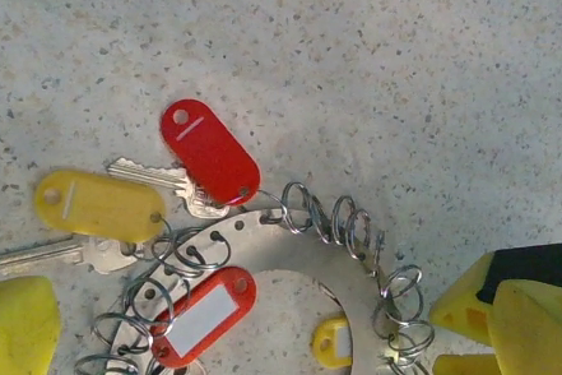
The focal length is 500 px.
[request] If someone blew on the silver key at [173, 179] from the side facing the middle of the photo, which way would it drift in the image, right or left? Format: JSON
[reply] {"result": "left"}
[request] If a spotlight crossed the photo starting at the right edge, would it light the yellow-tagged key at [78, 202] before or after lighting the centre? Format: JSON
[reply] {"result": "after"}
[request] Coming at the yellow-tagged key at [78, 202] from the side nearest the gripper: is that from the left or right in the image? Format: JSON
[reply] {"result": "right"}
